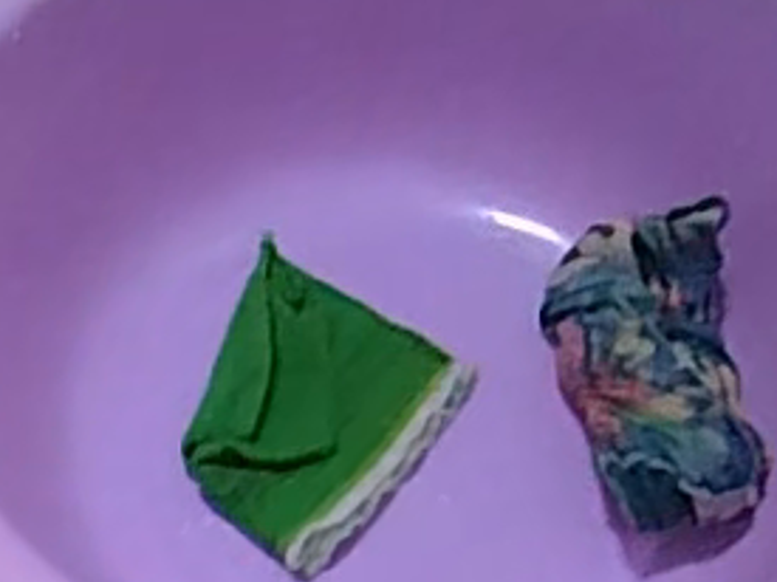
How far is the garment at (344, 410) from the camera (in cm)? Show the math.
Edge pixels: (371, 307), (231, 526)
True size: about 11.9 cm
Size in pixels = sqrt((371 - 231)^2 + (526 - 307)^2) = 260 px
Focal length: about 1590 px
Depth = focal length * true size / size in pixels = 1590 * 11.9 / 260 = 72.8 cm
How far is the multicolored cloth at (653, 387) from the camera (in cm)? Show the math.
Edge pixels: (626, 220), (677, 537)
True size: about 14.3 cm
Size in pixels = sqrt((677 - 626)^2 + (537 - 220)^2) = 321 px
Depth = focal length * true size / size in pixels = 1590 * 14.3 / 321 = 70.8 cm
